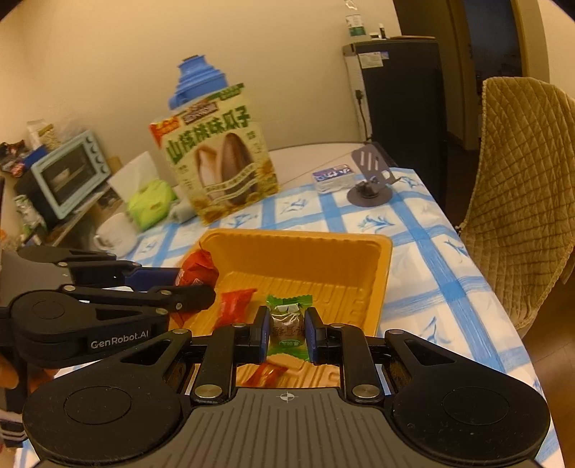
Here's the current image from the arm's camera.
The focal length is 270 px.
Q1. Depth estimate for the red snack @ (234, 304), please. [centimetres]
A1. about 31.8 cm

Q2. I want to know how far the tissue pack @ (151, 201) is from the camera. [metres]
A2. about 0.622 m

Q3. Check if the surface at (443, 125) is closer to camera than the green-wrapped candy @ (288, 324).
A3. no

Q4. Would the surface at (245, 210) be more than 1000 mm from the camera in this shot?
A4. no

